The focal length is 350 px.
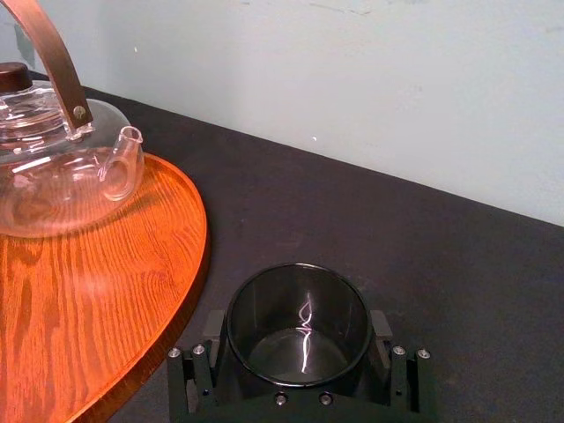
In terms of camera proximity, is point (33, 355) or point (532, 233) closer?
point (33, 355)

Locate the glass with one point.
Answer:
[300,325]

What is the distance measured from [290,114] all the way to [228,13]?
12.3cm

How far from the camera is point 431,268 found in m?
0.252

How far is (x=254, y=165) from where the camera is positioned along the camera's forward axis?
37.3 cm

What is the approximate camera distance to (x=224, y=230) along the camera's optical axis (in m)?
0.290

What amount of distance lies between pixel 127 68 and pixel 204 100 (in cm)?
15.4

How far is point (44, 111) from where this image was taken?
10.06 inches

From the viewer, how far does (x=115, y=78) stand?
1.791 feet

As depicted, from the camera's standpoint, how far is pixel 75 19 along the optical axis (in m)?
0.523

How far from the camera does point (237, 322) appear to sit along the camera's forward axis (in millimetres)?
174

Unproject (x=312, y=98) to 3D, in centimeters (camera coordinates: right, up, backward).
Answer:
(3.0, 12.6, -36.8)

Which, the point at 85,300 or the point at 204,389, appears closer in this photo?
the point at 204,389

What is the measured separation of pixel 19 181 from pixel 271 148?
23.9 centimetres

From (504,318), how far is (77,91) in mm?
324

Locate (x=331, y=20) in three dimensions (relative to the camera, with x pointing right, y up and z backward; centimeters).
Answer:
(4.4, 17.9, -31.4)

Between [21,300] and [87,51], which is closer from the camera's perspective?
[21,300]

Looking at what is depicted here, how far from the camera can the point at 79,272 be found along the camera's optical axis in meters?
0.252
